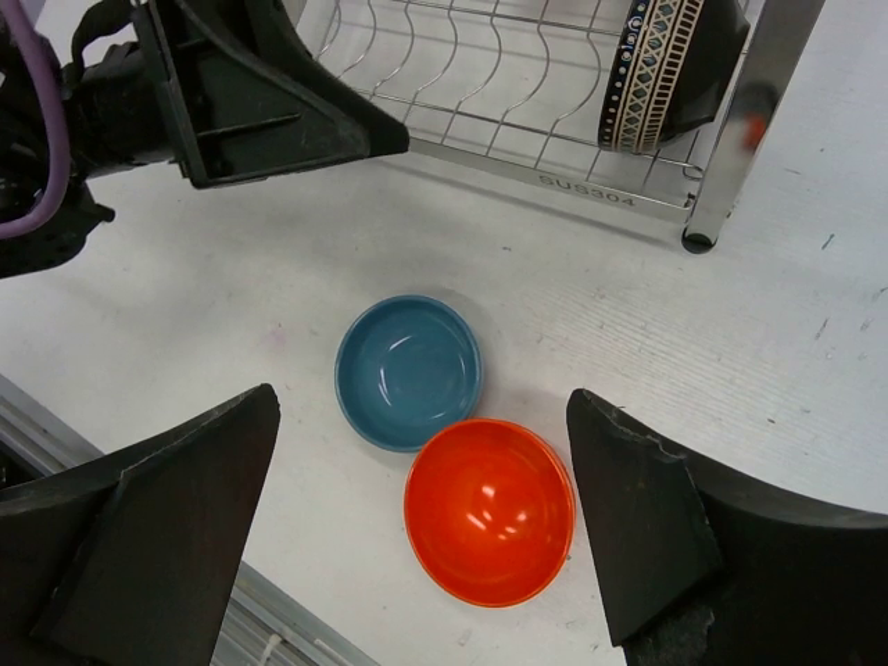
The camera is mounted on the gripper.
> Could you tell me the width of the plain orange-red bowl at (489, 496)? Give it in mm. Leave out the unit.
110
> Estimate the real-world distance between the blue bowl at (408, 361) and the plain orange-red bowl at (489, 496). Give it in mm. Leave out the unit.
134
> What's the range from the camera to the blue bowl at (408, 361)? Give it in mm. Leave out the unit.
443
> Depth estimate for the plain orange-red bowl at (489, 496), please. Give it in mm. Leave out the unit.
357
